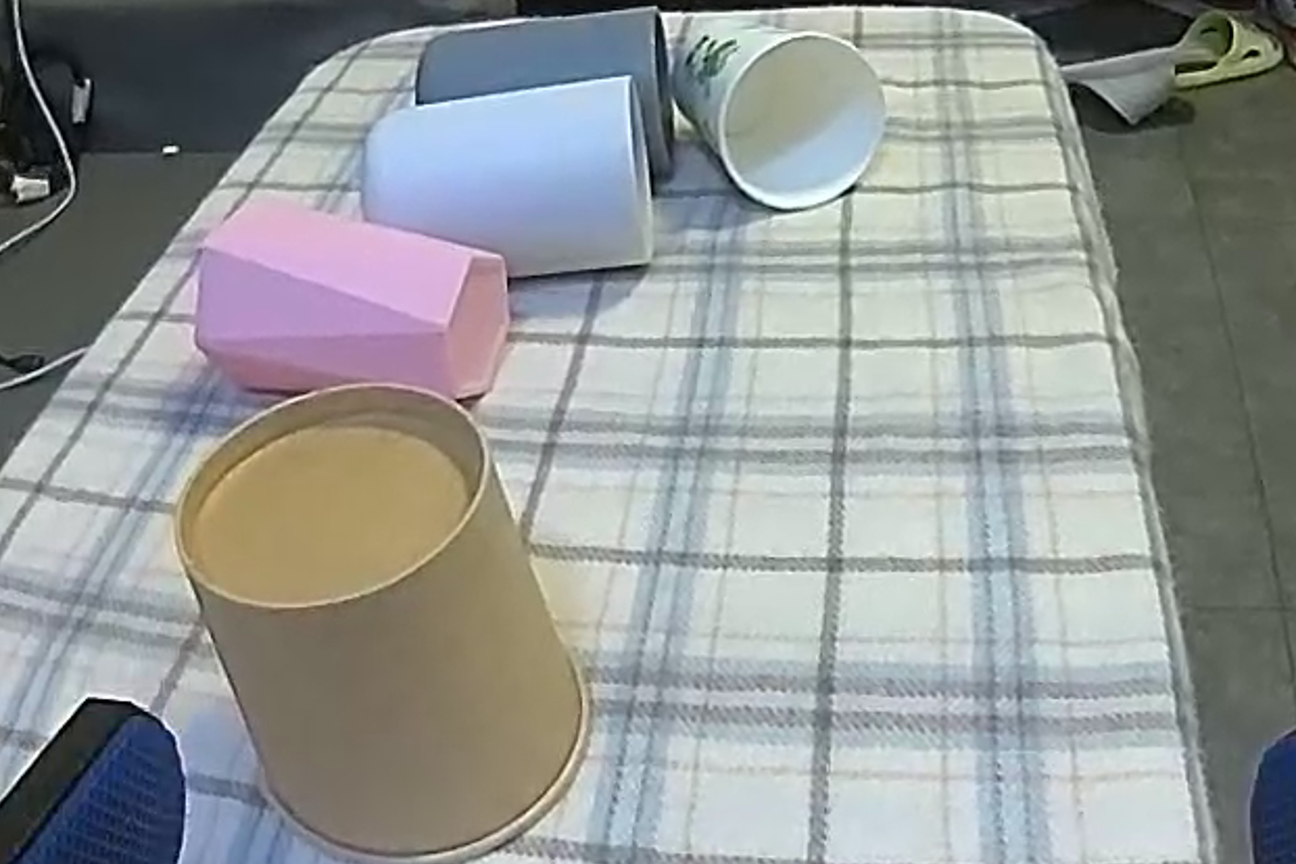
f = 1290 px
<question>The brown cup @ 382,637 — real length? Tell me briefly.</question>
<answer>0.118m or so.</answer>
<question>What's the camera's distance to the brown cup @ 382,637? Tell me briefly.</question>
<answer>Somewhere near 0.253m.</answer>
